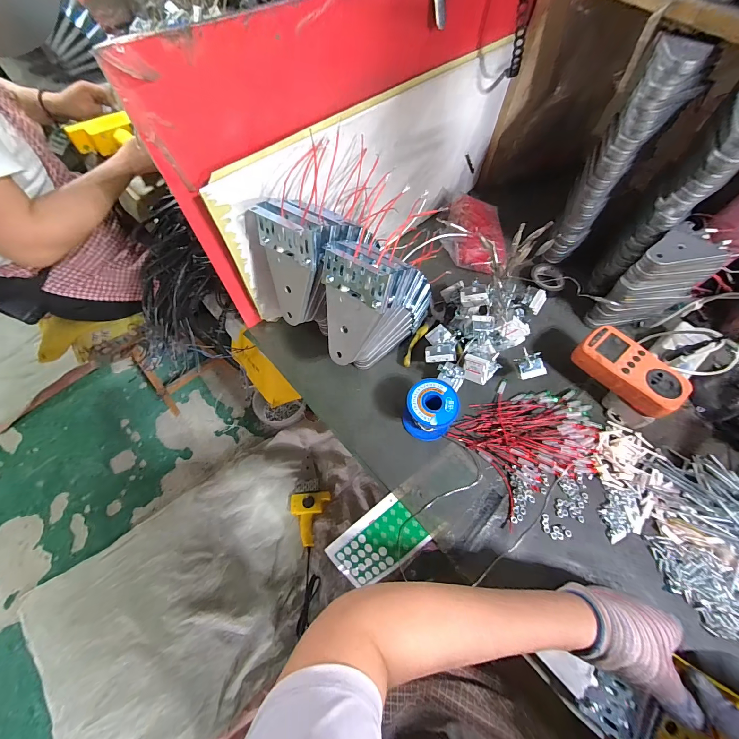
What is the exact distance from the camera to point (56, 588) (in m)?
0.978

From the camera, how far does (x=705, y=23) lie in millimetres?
360

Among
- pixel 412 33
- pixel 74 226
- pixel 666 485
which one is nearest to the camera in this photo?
pixel 412 33

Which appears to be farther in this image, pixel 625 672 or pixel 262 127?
pixel 262 127

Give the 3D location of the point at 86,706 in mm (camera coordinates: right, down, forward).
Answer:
(-734, 872, 848)

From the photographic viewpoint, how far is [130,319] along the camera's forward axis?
0.866 m

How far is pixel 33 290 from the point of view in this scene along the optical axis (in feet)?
2.244

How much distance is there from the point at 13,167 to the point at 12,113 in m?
0.135

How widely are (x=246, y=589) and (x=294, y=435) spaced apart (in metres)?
0.480

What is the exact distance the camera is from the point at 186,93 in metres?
0.279

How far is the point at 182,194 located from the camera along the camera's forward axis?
1.083 feet

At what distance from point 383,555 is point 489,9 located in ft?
2.291

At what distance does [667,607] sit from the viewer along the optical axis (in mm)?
361

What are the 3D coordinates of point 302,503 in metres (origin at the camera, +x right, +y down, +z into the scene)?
(-0.222, 0.443, 1.078)

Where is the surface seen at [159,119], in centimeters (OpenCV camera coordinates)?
(-17.9, -21.3, 28.0)

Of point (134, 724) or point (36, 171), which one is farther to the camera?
point (134, 724)

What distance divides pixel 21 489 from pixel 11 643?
45.3cm

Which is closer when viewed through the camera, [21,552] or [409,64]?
[409,64]

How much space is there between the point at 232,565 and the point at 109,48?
3.856 ft

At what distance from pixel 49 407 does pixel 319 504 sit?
44.52 inches

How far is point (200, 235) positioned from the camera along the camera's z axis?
369 mm

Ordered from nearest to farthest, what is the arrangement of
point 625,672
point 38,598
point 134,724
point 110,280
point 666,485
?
point 625,672, point 666,485, point 110,280, point 134,724, point 38,598

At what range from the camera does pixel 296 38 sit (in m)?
0.301
